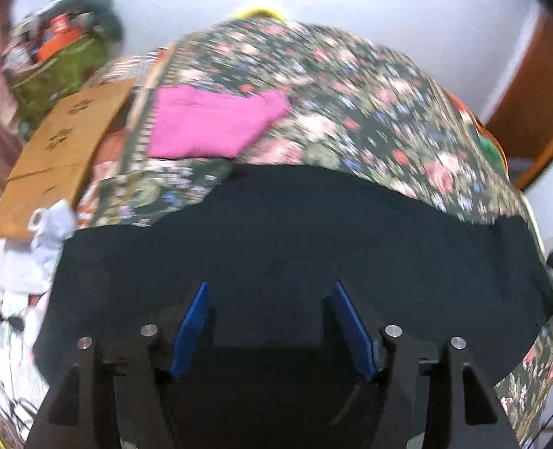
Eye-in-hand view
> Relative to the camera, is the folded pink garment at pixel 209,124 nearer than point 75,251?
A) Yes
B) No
B
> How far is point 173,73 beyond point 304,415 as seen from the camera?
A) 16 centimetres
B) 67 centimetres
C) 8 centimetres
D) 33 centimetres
D
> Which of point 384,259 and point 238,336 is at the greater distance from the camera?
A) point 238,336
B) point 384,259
B
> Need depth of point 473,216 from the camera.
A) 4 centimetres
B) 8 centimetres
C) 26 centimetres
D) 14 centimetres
C
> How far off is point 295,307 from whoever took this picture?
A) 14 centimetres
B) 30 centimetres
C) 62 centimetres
A
